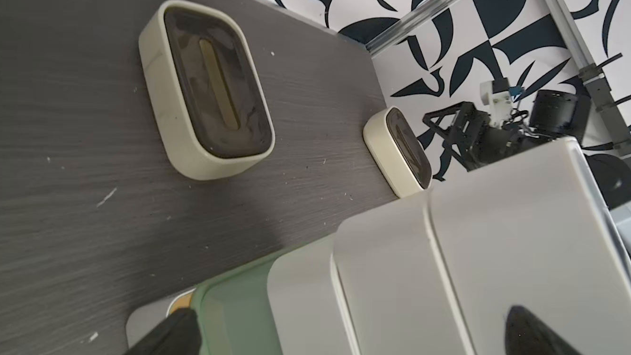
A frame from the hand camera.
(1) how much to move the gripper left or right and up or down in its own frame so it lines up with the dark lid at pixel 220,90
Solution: left: 15.0 centimetres / down: 2.8 centimetres
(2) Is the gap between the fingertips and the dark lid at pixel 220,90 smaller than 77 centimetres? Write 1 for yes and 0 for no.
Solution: 1
